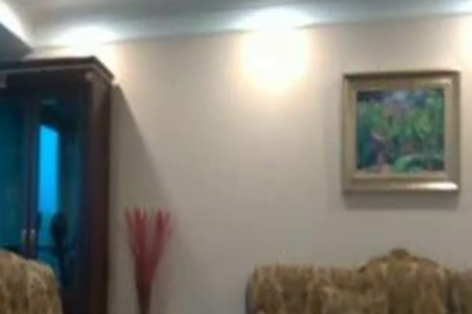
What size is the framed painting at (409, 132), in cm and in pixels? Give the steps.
Real size ≈ 80.3 cm
Opposite edges: (342, 132), (460, 132)
Apparent size = 460 - 342 = 118 px
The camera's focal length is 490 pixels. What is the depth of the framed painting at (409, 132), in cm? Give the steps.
Depth = focal length × real size / apparent size = 490 × 80.3 / 118 = 333.4 cm
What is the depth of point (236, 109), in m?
3.84
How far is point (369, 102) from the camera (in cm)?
359.7
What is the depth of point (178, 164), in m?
3.91
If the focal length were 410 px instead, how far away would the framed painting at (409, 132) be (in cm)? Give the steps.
Depth = focal length × real size / apparent size = 410 × 80.3 / 118 = 279.0 cm
